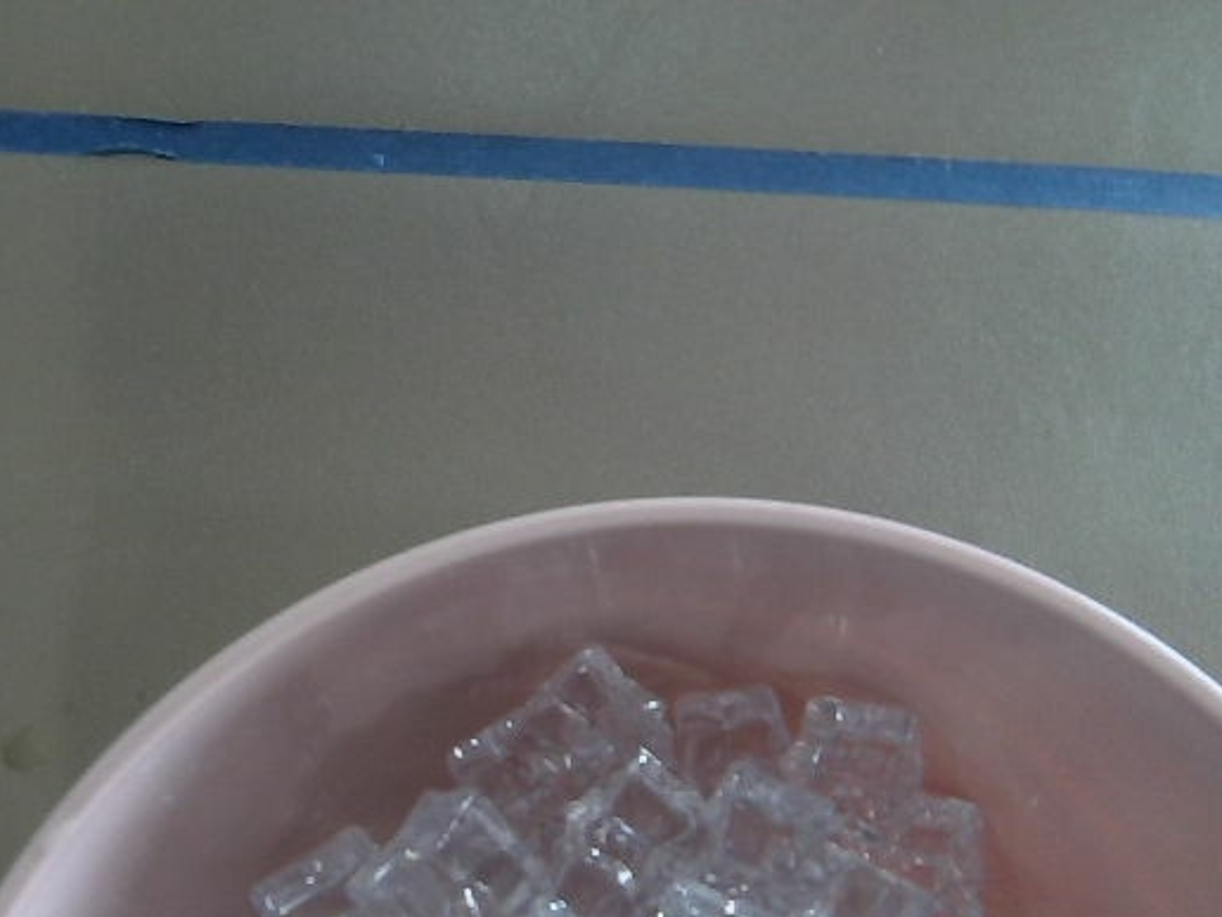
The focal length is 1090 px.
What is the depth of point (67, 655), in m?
0.24
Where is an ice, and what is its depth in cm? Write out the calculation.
Location: (723, 728)
Edge pixels: (676, 747), (786, 733)
Size in the image = √((786 - 676)² + (747 - 733)²) = 111 px
True size ≈ 2.0 cm
Depth = focal length · true size / size in the image = 1090 · 2.0 / 111 = 19.6 cm
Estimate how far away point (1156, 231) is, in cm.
24.9
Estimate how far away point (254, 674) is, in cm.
14.0
